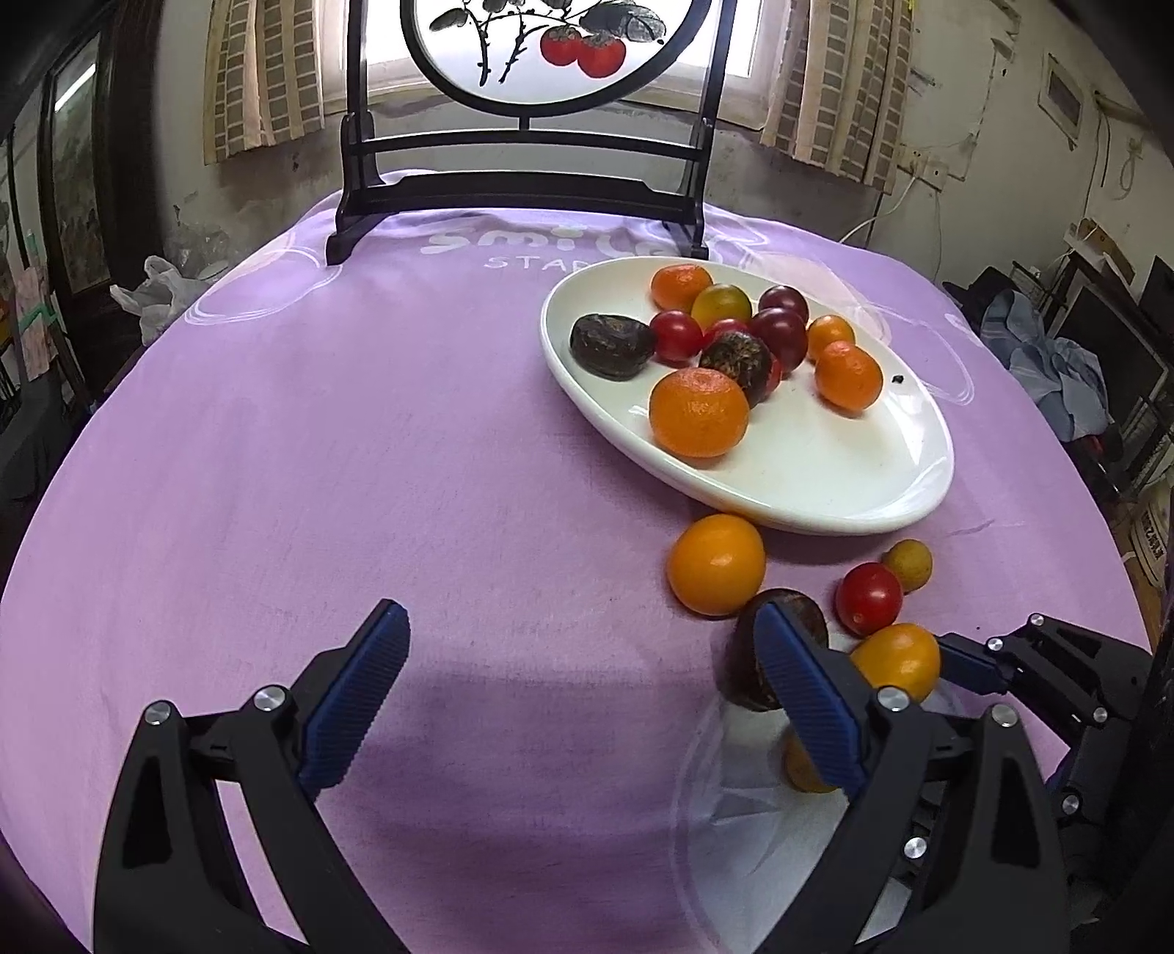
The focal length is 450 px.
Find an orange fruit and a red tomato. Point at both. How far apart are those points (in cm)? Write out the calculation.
Orange fruit: at (715, 568), depth ≈ 14.7 cm
Red tomato: at (870, 597), depth ≈ 14.8 cm
Difference in the image plane ≈ 7.1 cm
Depth difference = 14.8 - 14.7 = 0.1 cm
Distance = √(difference in the image plane² + depth difference²) = √(7.1² + 0.1²) = 7.1 cm
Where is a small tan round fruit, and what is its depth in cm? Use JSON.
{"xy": [910, 561], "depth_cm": 16.5}
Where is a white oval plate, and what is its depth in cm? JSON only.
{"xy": [808, 468], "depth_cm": 21.1}
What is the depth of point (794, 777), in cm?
11.8
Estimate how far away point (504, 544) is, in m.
0.17
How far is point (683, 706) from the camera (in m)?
0.14
